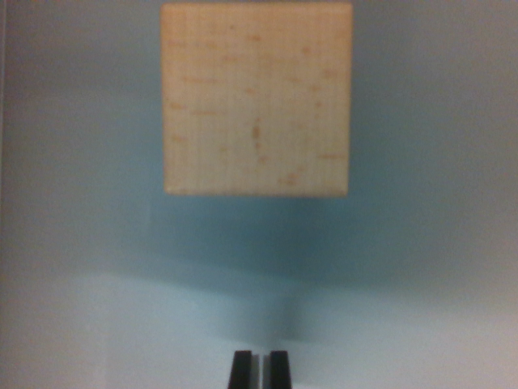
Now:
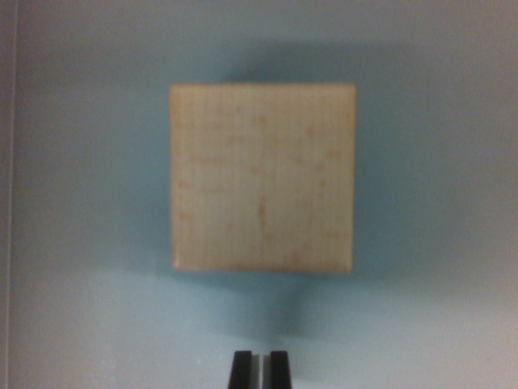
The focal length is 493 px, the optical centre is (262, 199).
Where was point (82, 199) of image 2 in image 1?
[74, 144]
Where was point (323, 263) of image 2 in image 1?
[318, 186]
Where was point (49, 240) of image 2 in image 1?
[41, 185]
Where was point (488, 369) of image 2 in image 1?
[486, 316]
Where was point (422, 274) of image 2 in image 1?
[419, 218]
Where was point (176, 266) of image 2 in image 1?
[169, 190]
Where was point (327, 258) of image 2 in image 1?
[323, 181]
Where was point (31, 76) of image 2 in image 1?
[22, 18]
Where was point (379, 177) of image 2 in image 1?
[375, 120]
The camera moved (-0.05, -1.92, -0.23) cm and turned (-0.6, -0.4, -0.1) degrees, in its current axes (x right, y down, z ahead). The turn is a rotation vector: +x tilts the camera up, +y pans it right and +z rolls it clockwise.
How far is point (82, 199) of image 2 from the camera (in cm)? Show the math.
Match in image 1: (74, 144)
Lens distortion: small
Corrected for the turn = (74, 144) rotated by (0.6, 0.4, 0.1) degrees = (78, 139)
Disparity in y = 139 - 199 = -60 px
Pixels from centre = 139 - 199 = -60 px
Depth = (focal length · move down - pixels from centre · move ahead) / disparity = (493 · (-1.92) - (-60) · (-0.23)) / (-60) = (-946.56 - 13.8) / (-60) = -960.36 / (-60) = 16.0 cm
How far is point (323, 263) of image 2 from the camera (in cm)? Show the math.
Match in image 1: (318, 186)
Lens distortion: small
Corrected for the turn = (318, 186) rotated by (0.6, 0.4, 0.1) degrees = (322, 181)
Disparity in y = 181 - 263 = -82 px
Pixels from centre = 181 - 199 = -18 px
Depth = (focal length · move down - pixels from centre · move ahead) / disparity = (493 · (-1.92) - (-18) · (-0.23)) / (-82) = (-946.56 - 4.14) / (-82) = -950.7 / (-82) = 11.6 cm
